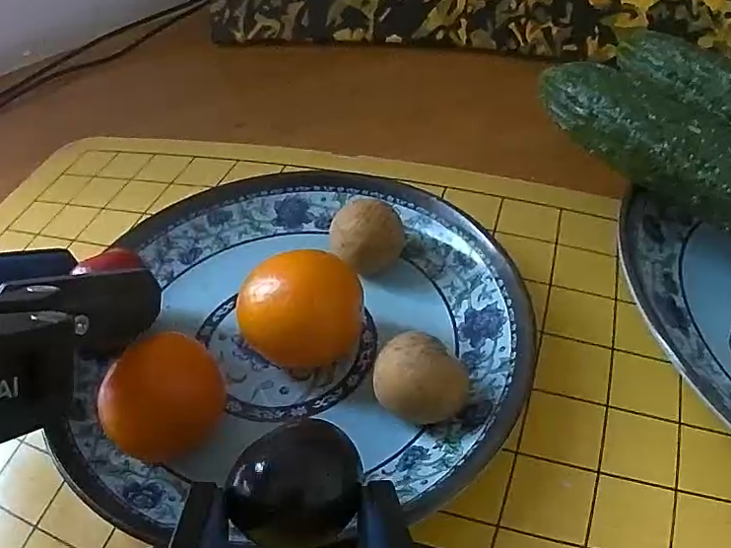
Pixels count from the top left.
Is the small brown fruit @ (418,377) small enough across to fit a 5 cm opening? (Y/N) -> Y.
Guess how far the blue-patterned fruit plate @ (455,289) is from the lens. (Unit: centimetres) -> 18.6 cm.
